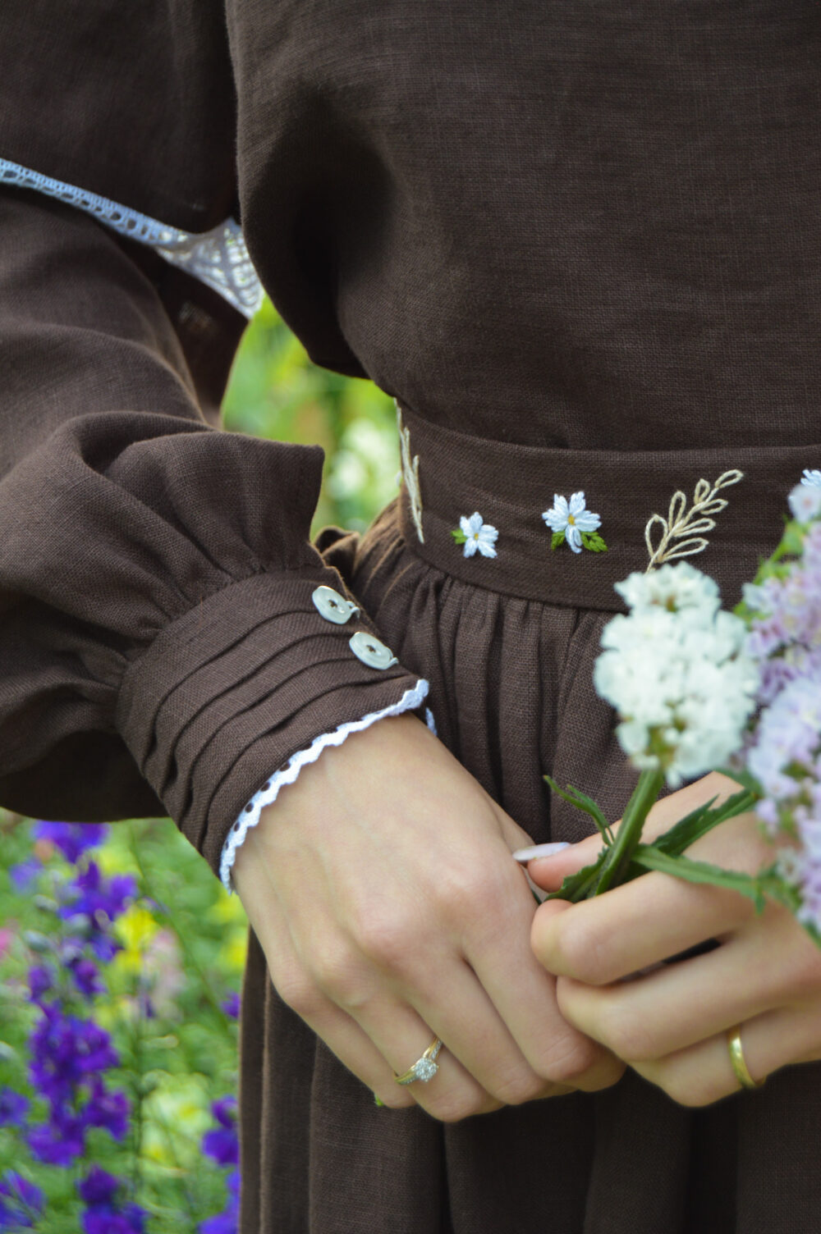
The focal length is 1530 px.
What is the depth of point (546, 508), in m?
0.50
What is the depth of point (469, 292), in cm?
48.6
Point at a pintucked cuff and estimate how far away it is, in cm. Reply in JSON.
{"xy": [247, 695], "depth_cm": 47.4}
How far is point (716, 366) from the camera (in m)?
0.47
